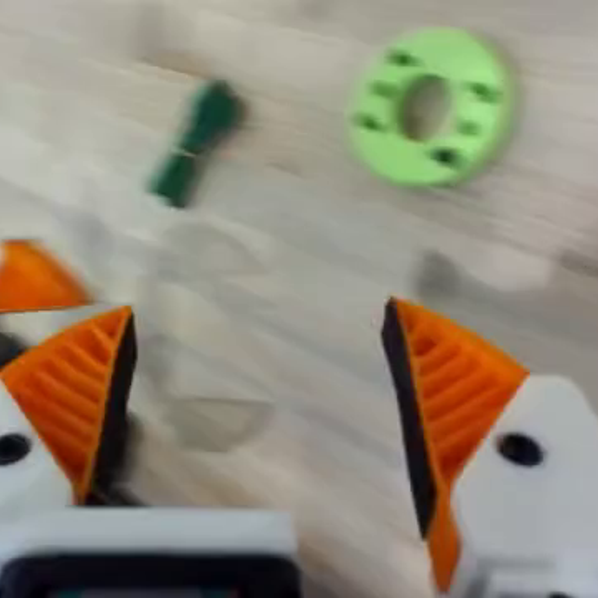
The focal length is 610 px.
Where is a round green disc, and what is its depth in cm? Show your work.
Position in the image: (442, 52)
Endpoints: (381, 57), (486, 162)
Apparent span = √((486 − 381)² + (162 − 57)²) = 148 px
Actual span ≈ 8.8 cm
Depth = focal length × actual span ÷ apparent span = 610 × 8.8 ÷ 148 = 36.3 cm
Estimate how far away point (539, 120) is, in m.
0.33
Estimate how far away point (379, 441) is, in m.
0.41
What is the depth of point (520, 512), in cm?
8.8
